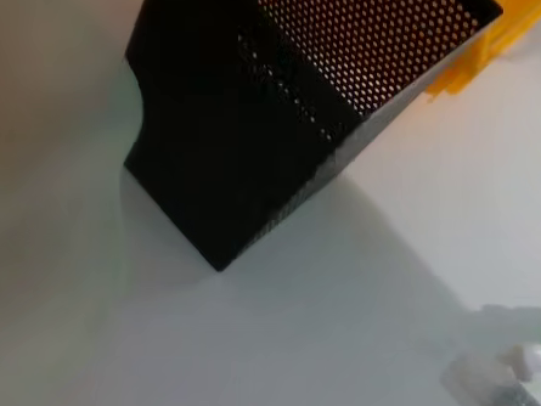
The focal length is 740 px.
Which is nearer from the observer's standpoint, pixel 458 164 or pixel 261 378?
pixel 261 378

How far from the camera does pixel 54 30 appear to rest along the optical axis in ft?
0.77

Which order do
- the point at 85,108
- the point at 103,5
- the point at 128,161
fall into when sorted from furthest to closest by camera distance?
1. the point at 103,5
2. the point at 128,161
3. the point at 85,108

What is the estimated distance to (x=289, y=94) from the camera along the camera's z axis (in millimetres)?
197

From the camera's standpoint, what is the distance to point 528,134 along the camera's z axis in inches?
14.54

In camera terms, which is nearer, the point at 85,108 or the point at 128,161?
the point at 85,108

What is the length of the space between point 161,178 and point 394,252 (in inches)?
4.13

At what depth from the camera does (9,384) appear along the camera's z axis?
9.05 inches

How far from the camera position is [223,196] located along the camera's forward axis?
0.24 m

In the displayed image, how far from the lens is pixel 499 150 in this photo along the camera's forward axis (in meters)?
0.36

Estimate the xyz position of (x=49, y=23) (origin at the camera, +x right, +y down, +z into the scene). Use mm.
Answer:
(-69, -56, 234)

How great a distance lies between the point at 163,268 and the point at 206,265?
0.053 ft

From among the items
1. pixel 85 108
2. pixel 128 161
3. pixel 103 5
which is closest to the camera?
pixel 85 108

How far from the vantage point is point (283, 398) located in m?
0.26

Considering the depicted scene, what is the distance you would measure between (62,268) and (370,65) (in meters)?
0.13

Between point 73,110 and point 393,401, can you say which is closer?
point 73,110

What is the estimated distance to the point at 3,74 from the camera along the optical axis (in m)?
0.24

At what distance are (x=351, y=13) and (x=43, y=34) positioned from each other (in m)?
0.10

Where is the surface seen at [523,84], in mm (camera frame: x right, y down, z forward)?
(130, -61, 385)

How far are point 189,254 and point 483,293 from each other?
0.422 ft

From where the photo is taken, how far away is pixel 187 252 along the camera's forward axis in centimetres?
27.3

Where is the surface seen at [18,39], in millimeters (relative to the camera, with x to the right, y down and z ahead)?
(-81, -53, 239)

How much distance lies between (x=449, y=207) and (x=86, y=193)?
17.1 centimetres
